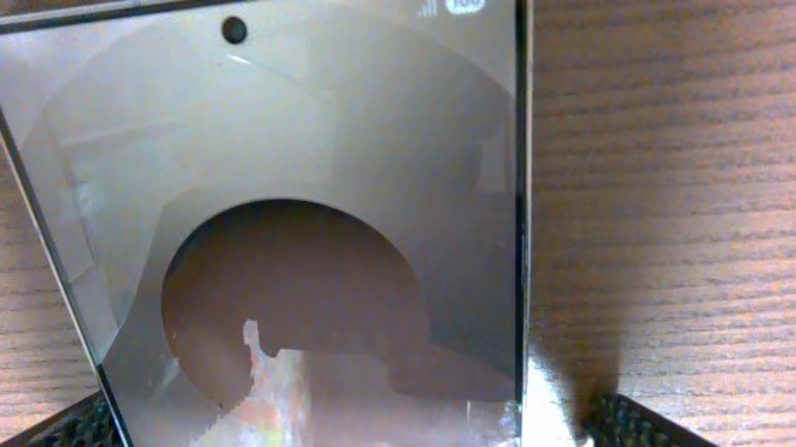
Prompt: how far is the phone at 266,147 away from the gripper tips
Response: Something like 5.8cm.

